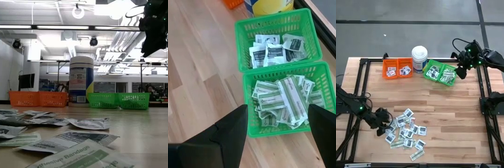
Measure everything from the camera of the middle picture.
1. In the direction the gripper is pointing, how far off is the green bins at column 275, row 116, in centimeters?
~15.4 cm
